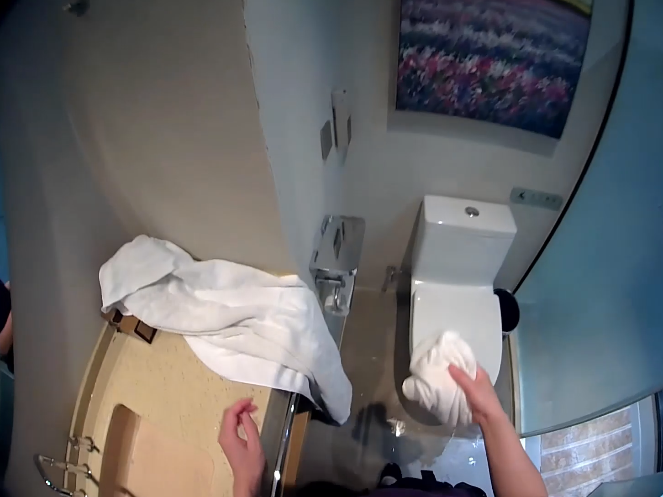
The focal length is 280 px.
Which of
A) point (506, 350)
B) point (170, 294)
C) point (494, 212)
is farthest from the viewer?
point (506, 350)

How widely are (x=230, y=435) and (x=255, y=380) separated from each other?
0.803ft

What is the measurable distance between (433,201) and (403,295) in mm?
686

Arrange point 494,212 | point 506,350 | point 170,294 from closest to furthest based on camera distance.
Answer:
point 170,294
point 494,212
point 506,350

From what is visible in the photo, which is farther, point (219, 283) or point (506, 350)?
point (506, 350)

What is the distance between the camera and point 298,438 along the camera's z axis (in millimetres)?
844

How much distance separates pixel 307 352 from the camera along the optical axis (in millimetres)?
616

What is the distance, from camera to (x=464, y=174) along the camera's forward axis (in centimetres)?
92.4

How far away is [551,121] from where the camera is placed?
0.629 meters

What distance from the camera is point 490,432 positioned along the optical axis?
12.23 inches

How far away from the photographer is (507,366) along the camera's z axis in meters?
1.173

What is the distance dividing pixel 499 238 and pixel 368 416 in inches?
38.56

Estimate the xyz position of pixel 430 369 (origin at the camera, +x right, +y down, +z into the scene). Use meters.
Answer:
(0.159, 0.200, 0.409)

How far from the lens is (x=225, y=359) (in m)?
0.573

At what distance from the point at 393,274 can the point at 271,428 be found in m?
1.055

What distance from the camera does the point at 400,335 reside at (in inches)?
54.78

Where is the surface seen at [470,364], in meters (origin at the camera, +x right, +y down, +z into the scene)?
(0.224, 0.194, 0.392)

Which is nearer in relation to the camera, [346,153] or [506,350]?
[346,153]

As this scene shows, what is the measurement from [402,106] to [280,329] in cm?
71.3

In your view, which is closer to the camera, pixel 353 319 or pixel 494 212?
pixel 494 212

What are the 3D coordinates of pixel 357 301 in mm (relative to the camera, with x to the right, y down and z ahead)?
(135, 280, 1450)

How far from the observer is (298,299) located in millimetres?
644

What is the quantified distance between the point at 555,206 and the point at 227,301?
1255 millimetres
